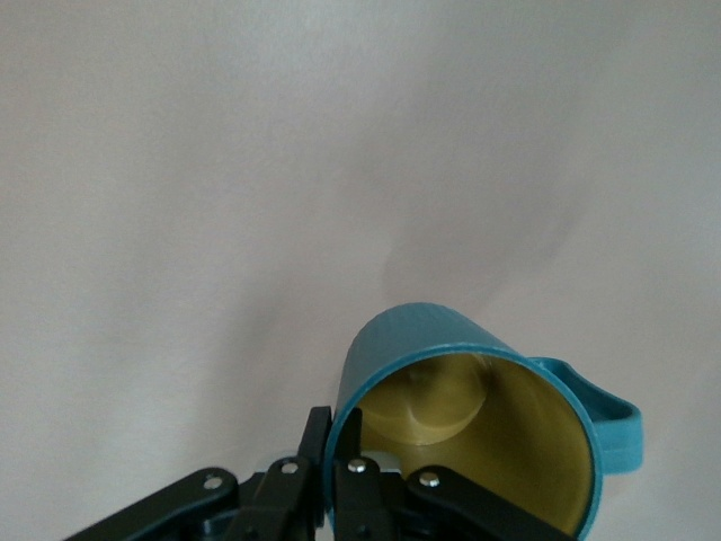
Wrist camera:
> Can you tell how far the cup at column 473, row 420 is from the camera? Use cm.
Approximately 21.5 centimetres
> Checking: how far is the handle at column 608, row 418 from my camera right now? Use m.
Approximately 0.164 metres
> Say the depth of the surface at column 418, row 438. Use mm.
Approximately 214 millimetres
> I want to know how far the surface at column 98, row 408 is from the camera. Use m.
Approximately 0.298 metres
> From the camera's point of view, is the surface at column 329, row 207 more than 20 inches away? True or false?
False
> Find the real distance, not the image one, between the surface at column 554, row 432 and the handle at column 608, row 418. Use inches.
Approximately 0.9 inches
